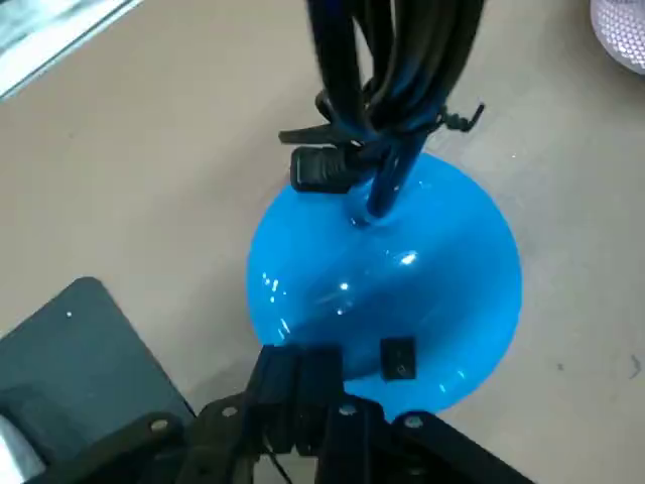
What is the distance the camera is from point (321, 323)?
0.197 metres

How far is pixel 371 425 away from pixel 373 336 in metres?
0.102

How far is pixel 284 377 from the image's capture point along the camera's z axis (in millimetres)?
117

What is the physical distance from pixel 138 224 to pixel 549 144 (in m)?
0.231

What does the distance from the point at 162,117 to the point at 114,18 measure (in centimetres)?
7.5

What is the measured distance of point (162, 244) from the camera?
214 millimetres

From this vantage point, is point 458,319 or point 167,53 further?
point 167,53

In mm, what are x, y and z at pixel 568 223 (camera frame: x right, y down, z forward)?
(129, -12, 205)

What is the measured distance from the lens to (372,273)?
199mm

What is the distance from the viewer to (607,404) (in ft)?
0.631

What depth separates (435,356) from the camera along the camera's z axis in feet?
0.624

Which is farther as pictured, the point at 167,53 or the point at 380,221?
the point at 167,53

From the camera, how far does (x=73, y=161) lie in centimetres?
22.3

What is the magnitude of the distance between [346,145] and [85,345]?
179 millimetres

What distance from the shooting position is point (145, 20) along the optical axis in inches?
9.19

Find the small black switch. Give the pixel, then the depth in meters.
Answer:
[400,357], 0.166 meters

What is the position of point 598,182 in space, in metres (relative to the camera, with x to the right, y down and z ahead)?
(0.146, -0.034, 0.207)
